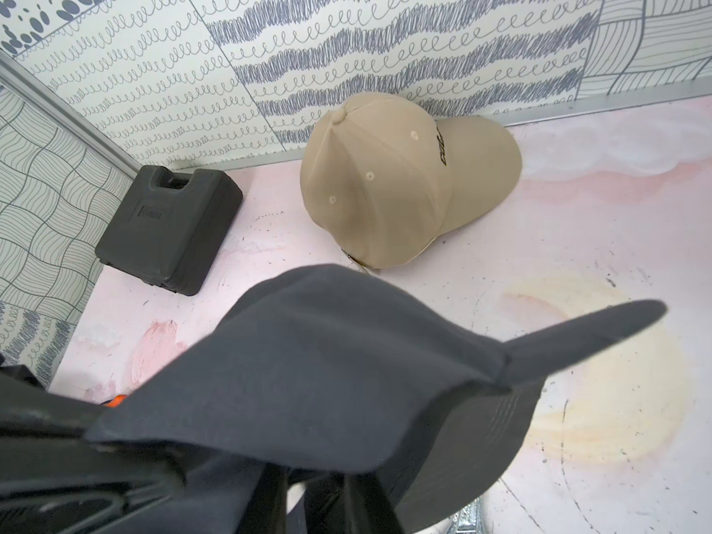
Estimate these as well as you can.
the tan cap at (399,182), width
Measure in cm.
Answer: I'd say 16.6cm.
